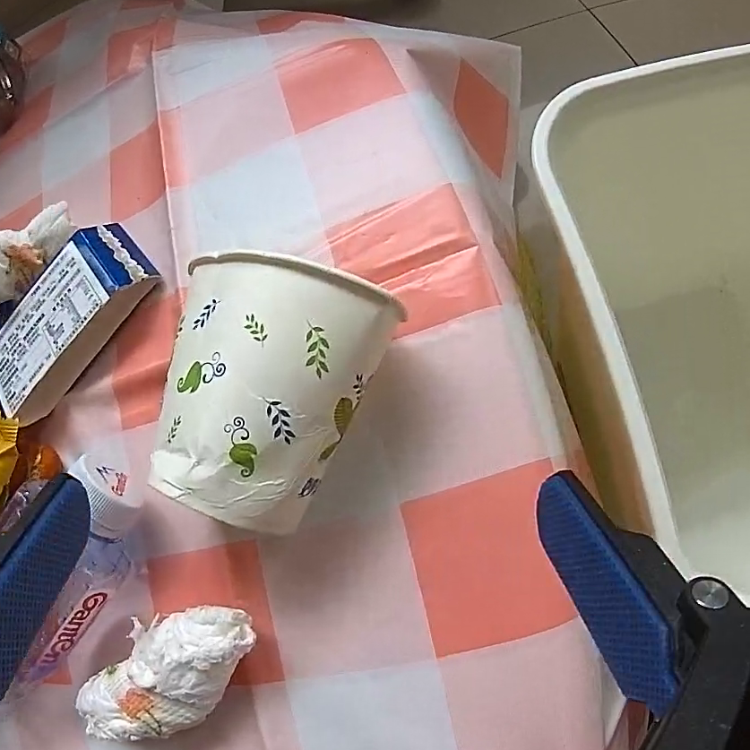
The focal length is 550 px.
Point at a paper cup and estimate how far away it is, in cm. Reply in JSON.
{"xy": [272, 394], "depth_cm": 15.6}
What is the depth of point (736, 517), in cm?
32.0
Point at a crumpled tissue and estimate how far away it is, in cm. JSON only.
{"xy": [168, 674], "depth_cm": 15.6}
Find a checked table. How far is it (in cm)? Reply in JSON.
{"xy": [316, 100], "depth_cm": 25.4}
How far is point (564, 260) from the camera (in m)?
0.19
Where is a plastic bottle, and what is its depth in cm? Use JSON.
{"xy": [82, 602], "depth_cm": 17.8}
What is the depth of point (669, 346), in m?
0.38
